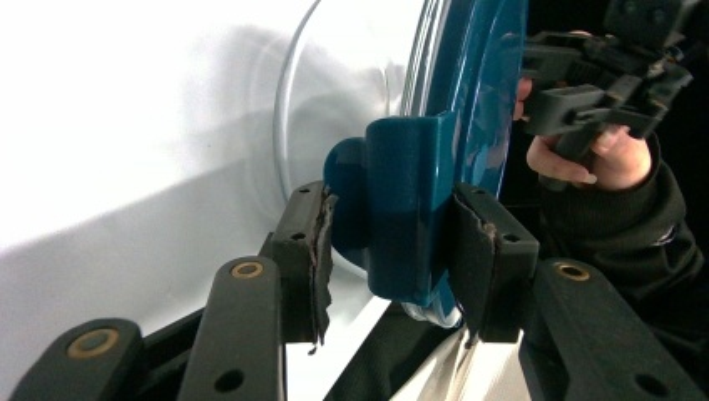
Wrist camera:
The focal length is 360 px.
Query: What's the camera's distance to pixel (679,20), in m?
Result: 0.215 m
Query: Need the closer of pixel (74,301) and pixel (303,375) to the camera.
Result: pixel (74,301)
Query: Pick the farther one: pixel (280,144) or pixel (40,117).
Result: pixel (280,144)
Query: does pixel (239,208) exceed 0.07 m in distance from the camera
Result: yes
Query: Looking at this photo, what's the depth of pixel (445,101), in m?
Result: 0.096 m
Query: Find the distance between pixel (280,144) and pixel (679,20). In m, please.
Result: 0.247 m
